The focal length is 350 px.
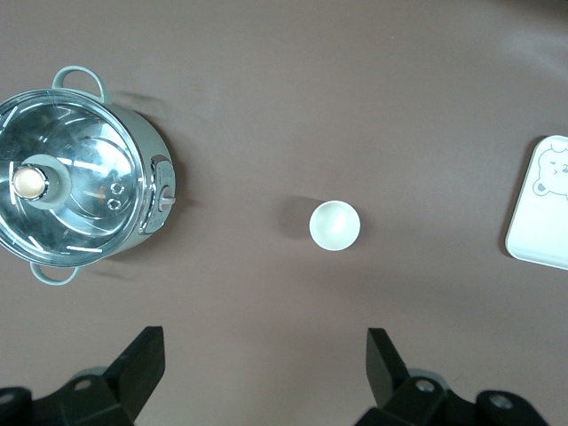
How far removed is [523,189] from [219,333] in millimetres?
601

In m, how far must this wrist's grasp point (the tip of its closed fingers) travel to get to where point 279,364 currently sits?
0.527

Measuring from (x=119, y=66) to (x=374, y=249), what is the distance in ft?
1.773

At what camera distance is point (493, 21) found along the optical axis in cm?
56.5

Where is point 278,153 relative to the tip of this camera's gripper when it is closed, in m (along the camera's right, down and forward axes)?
(-0.004, -0.172, 0.429)

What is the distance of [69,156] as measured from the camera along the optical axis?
54.2 centimetres

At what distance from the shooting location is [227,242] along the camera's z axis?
24.18 inches

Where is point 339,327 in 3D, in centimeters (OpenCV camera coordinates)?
(9.7, 20.6, 63.6)

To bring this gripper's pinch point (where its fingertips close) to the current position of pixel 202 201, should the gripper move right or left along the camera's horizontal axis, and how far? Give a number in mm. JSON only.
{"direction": "left", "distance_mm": 137}

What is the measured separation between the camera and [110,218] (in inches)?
20.68

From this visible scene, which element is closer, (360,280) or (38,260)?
(38,260)

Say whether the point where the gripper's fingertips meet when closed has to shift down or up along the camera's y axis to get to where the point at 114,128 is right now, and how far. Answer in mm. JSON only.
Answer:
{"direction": "up", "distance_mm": 184}

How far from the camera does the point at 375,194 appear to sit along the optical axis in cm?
60.3

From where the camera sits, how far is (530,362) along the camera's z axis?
0.646 meters

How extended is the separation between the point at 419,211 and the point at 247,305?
353 millimetres

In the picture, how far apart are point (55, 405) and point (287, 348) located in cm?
57.6

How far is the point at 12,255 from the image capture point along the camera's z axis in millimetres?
615

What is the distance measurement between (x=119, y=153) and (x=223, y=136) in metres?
0.167

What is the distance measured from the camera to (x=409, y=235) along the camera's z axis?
61.3 cm

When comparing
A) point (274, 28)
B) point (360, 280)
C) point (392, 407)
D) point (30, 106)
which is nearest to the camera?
point (392, 407)

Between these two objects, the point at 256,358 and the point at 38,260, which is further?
the point at 256,358

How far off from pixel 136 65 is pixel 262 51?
21.3 cm

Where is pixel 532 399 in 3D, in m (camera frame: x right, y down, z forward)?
(0.471, 0.351, 0.656)

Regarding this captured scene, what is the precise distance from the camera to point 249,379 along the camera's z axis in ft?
2.129

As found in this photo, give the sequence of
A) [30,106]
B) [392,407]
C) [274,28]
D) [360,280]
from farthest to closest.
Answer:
1. [360,280]
2. [274,28]
3. [30,106]
4. [392,407]

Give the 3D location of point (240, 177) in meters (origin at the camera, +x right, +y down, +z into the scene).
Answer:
(-0.081, -0.068, 0.599)

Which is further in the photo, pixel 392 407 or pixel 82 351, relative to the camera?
pixel 82 351
